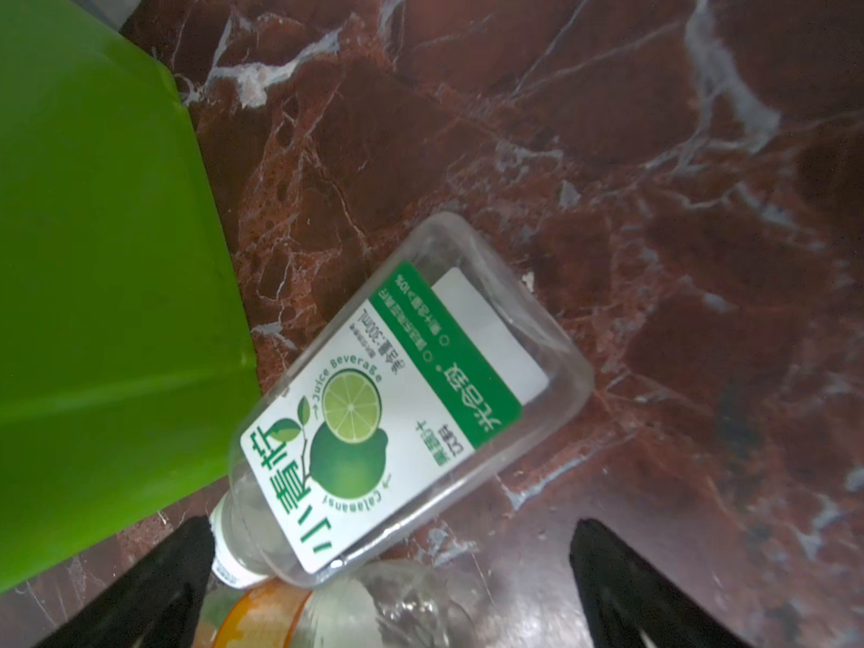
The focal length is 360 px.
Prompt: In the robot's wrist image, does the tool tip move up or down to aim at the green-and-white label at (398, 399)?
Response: Up

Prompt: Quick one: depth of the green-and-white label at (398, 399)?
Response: Approximately 10.9cm

